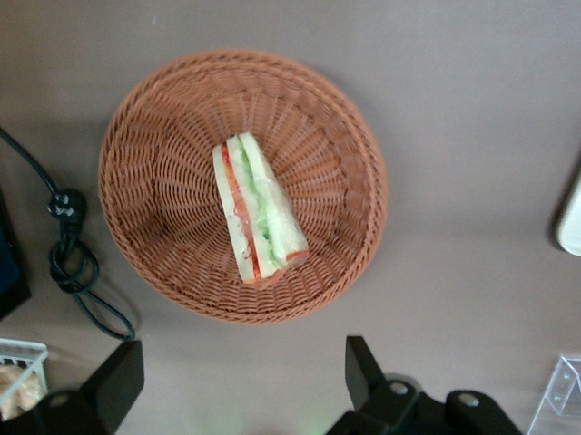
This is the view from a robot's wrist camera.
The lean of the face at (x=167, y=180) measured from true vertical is 85°.
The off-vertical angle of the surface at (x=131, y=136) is 24°.
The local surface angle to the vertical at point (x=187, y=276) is 31°.
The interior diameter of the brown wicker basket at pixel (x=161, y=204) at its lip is 0.271 m.
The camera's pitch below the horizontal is 68°.
